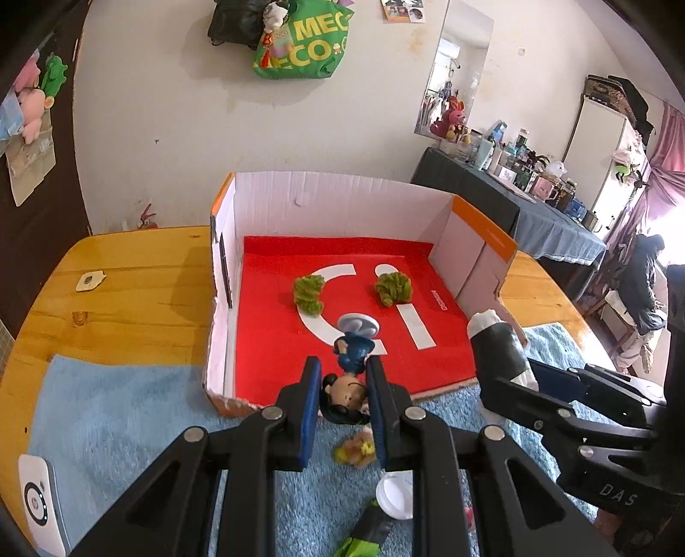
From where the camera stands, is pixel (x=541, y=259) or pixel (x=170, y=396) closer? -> pixel (x=170, y=396)
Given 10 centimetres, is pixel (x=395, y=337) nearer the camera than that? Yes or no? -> no
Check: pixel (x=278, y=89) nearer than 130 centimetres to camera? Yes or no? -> yes
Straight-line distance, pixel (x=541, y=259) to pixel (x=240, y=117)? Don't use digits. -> one hundred sixty centimetres
